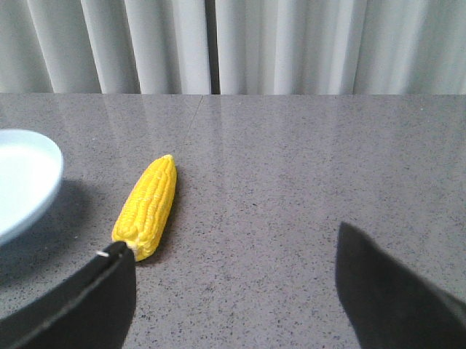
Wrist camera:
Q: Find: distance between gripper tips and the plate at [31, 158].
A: 44.3 cm
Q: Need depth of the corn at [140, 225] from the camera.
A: 35.6 cm
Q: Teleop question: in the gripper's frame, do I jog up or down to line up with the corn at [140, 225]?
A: Down
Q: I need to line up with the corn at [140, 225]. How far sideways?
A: Left 9.4 cm
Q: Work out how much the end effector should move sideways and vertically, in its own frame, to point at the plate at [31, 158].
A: Left 26.5 cm / down 8.5 cm
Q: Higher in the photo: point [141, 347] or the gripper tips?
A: The gripper tips
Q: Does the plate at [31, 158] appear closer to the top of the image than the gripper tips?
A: Yes
